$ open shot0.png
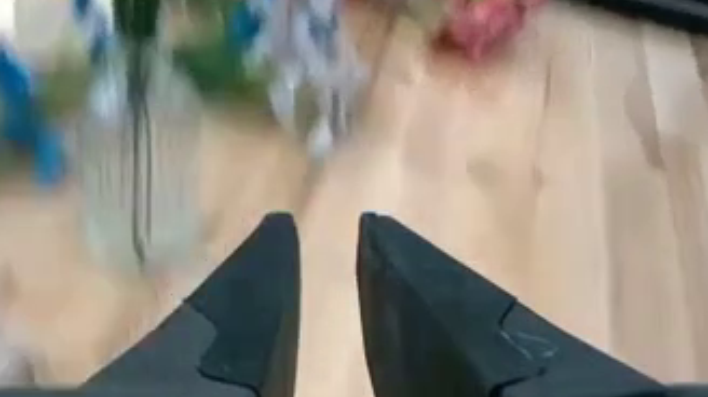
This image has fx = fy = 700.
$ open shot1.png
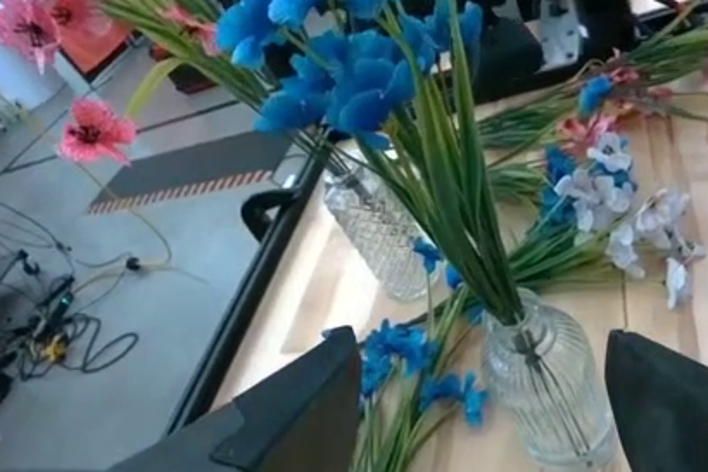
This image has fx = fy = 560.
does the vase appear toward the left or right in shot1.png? right
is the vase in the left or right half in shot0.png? left
